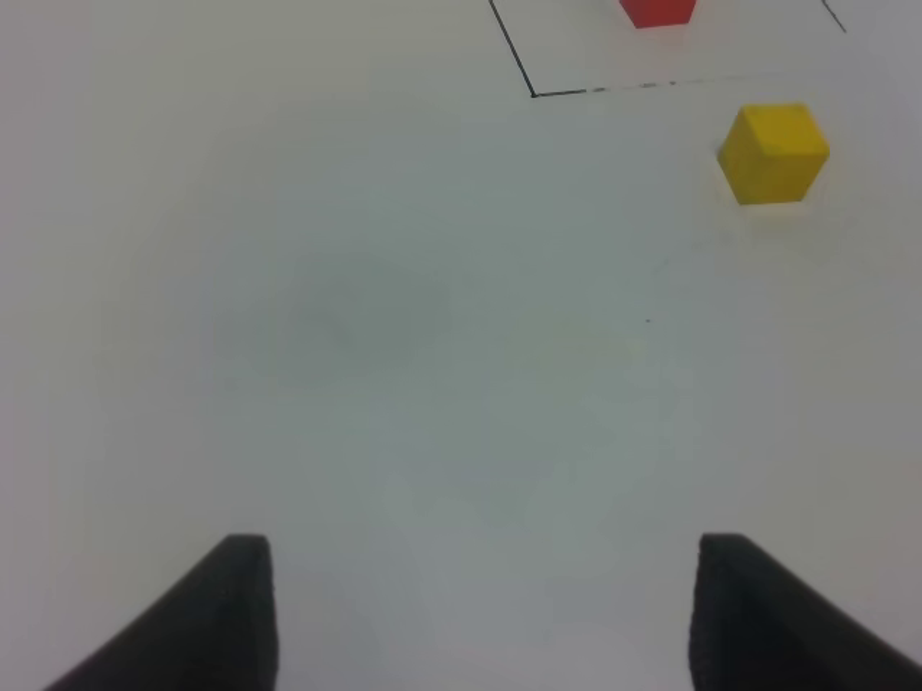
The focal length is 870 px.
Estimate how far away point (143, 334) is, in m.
0.40
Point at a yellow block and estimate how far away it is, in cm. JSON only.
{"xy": [772, 154], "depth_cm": 45.9}
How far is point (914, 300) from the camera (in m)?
0.46
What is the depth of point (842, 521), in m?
0.38
